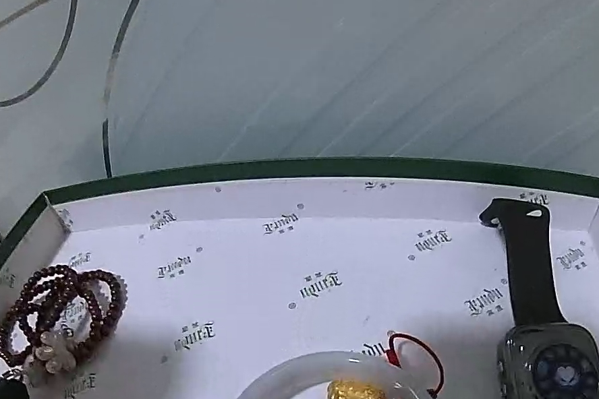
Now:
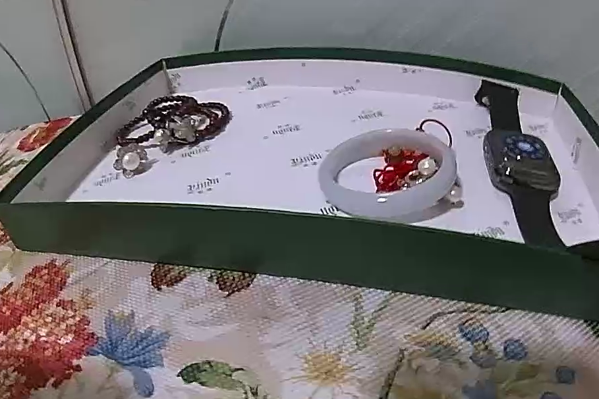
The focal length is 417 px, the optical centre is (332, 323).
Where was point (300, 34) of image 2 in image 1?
[210, 134]
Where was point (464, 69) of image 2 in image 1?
[458, 174]
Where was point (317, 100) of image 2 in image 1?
[242, 252]
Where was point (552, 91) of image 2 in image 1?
[592, 195]
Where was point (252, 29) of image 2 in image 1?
[144, 134]
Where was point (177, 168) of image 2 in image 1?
out of view
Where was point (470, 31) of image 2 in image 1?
[469, 104]
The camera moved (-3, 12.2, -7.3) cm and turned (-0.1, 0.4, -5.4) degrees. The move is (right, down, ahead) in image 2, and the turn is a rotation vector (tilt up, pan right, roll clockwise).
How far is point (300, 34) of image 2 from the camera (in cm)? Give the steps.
Same point in image 1: (210, 134)
Lens distortion: too large to triangulate
Depth by eye: about 26.8 cm
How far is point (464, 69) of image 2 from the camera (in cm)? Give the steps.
Same point in image 1: (458, 174)
Lens distortion: too large to triangulate
Depth by eye: about 24.9 cm
